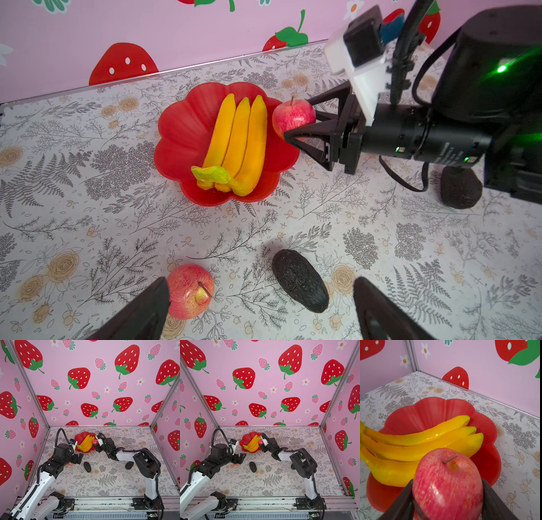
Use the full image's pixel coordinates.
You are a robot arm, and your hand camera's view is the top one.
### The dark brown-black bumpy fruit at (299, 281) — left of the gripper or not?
no

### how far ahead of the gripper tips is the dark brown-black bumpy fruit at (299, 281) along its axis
~10.5 cm

